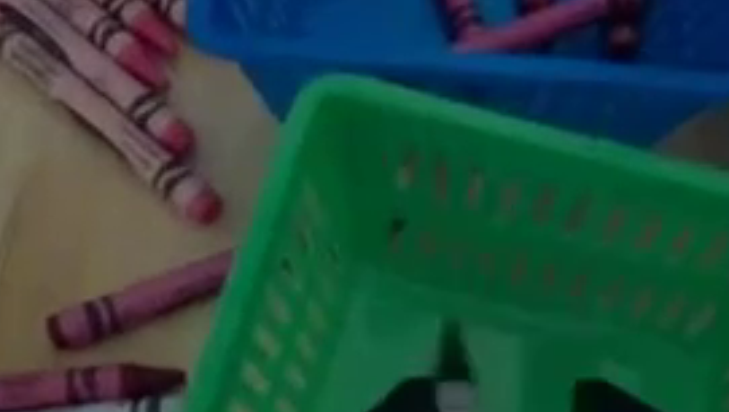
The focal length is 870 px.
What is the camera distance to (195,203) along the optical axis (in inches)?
8.25

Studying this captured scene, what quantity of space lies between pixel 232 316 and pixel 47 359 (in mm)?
75

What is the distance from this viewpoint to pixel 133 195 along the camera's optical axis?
8.49 inches

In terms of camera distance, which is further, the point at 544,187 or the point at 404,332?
the point at 404,332

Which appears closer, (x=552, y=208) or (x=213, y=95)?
(x=552, y=208)

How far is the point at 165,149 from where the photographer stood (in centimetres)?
21.6

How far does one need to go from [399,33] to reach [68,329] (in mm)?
109

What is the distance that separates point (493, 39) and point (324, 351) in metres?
0.087

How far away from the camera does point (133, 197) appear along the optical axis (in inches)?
8.48

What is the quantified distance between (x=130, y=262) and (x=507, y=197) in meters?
0.092

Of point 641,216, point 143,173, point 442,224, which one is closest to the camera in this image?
point 641,216

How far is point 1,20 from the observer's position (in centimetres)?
23.1

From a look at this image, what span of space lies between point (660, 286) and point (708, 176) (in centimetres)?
3.6

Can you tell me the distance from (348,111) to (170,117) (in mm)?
70

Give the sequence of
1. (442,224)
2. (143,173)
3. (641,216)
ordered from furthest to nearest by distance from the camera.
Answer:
(143,173)
(442,224)
(641,216)

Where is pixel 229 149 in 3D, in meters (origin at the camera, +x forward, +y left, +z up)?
(0.220, 0.033, 0.014)

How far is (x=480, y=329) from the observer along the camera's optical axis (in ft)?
0.648

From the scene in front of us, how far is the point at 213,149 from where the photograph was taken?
0.220 m

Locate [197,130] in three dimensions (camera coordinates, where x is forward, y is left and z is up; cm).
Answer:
(22.3, 4.1, 1.8)

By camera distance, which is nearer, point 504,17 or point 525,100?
point 525,100

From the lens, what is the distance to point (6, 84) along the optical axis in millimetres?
229

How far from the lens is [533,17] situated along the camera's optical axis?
21.7cm

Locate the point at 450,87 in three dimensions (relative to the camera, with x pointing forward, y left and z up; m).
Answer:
(0.171, -0.017, 0.023)
